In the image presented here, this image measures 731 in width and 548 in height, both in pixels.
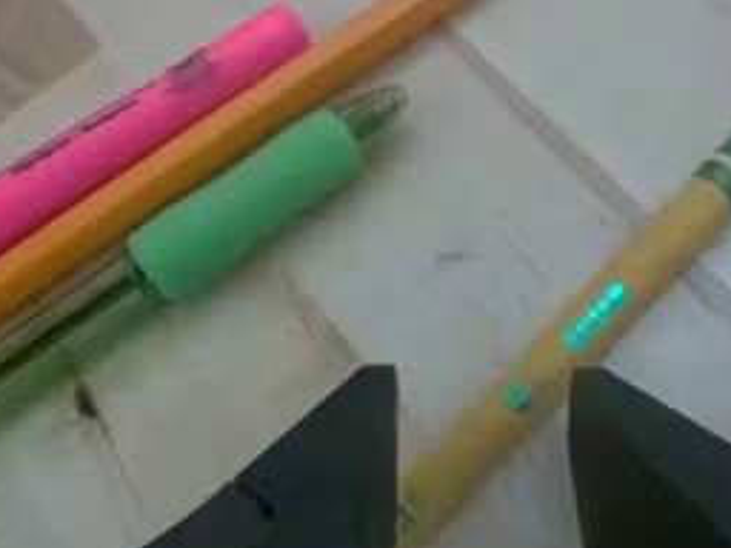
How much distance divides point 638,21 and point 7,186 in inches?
3.82

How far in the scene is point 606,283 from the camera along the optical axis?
124mm

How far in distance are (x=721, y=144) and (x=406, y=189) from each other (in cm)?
4.5

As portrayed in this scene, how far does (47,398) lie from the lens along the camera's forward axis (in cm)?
13.3

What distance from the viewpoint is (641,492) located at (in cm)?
8.2

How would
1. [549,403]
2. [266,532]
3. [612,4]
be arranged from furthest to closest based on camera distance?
[612,4] > [549,403] > [266,532]

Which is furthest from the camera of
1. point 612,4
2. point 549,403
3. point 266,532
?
point 612,4

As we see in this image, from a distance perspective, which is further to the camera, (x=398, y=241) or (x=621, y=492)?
(x=398, y=241)

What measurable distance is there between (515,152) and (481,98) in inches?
0.42

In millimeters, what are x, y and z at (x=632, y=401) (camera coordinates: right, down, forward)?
(27, 13, 94)

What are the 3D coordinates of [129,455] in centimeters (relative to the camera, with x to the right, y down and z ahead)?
(-3.2, 2.4, 12.8)

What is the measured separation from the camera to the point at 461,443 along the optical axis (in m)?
0.12

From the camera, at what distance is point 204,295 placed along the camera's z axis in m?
0.13

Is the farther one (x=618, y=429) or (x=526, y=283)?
(x=526, y=283)

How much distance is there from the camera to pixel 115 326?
5.24 inches

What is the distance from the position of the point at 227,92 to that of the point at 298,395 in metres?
0.05

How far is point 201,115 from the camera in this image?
0.14 m

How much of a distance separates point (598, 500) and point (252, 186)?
64 millimetres

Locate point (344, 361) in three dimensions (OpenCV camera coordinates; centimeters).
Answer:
(-0.3, 1.2, 12.8)

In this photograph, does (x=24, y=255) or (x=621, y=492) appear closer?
(x=621, y=492)

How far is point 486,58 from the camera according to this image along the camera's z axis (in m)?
0.14

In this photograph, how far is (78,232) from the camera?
0.13 m

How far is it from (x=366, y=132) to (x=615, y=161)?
1.42 inches
